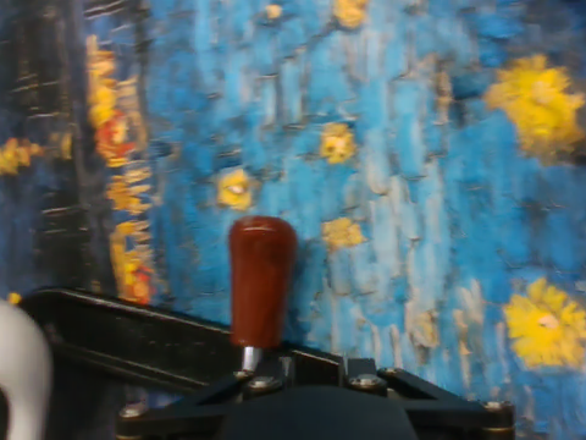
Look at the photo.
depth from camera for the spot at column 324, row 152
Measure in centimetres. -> 33.3 centimetres, roughly.
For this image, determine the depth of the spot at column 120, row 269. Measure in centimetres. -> That's 37.7 centimetres.
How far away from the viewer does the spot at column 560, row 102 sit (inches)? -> Estimated at 11.5 inches.
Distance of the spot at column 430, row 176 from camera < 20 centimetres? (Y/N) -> N
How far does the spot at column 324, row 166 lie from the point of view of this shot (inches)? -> About 13.1 inches.
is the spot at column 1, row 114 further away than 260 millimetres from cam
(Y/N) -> Y
